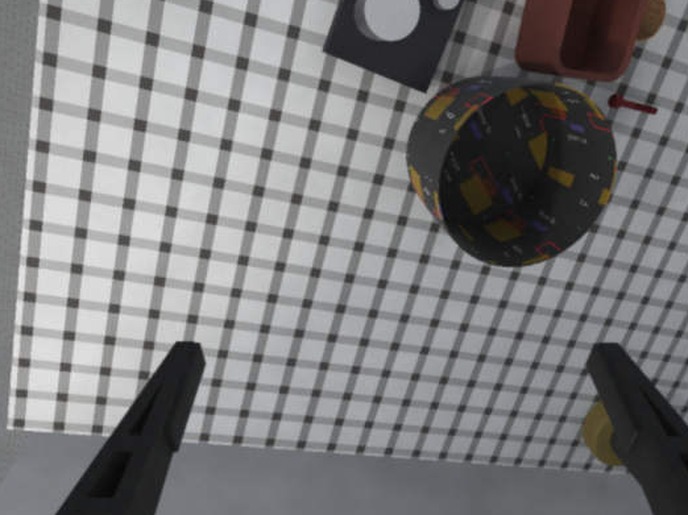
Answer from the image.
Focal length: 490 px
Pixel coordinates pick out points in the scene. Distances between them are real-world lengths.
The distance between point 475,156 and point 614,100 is 0.122 m.
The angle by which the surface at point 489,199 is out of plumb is 90°.
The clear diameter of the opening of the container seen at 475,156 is 0.122 m.
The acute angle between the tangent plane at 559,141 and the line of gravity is 3°.
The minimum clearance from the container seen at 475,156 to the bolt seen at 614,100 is 0.055 m.
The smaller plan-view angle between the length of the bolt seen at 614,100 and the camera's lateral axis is 12°.
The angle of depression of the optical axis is 64°.
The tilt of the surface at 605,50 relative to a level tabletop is 90°.
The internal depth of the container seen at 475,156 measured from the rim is 0.082 m.
